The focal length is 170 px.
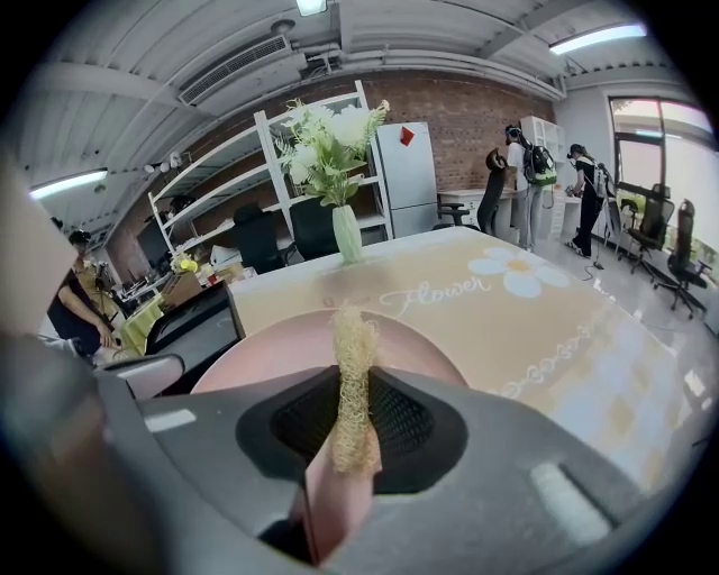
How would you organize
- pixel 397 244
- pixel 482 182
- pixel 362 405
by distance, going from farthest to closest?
pixel 482 182, pixel 397 244, pixel 362 405

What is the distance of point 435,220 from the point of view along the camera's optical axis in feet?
5.555

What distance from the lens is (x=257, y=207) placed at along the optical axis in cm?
140.5

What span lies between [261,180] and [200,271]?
4.876 ft

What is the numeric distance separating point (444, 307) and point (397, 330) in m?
0.091

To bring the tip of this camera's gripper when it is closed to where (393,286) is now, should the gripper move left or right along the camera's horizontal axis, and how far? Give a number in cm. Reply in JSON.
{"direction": "right", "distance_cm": 6.9}

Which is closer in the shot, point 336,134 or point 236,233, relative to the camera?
point 336,134

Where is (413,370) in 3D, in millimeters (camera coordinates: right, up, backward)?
(48, -72, -127)

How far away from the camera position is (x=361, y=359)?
10.6 cm

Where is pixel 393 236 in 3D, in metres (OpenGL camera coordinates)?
(0.413, 0.501, -1.768)

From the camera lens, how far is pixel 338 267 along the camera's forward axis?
37.7cm

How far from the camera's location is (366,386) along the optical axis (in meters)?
0.102

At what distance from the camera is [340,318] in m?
0.119

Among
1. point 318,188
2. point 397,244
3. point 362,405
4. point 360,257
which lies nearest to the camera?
point 362,405

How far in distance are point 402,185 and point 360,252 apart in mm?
1519

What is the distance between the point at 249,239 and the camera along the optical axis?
4.686 feet

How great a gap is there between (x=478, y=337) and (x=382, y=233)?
196.0 centimetres

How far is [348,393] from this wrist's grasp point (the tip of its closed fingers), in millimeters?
21

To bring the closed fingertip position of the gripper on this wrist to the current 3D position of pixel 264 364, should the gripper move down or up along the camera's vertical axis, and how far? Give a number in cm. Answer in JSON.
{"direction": "down", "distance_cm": 4.1}

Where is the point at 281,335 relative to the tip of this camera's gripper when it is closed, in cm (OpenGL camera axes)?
(-8.3, -1.1, -8.5)

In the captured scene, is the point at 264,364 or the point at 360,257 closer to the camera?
the point at 264,364

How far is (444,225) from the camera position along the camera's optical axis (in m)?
1.577

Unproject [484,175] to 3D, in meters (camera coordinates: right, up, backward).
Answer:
(1.908, 1.582, -1.895)

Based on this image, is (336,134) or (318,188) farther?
(318,188)

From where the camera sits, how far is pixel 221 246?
204.3 centimetres

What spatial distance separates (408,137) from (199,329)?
1978mm

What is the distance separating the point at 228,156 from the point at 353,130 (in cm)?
239.1
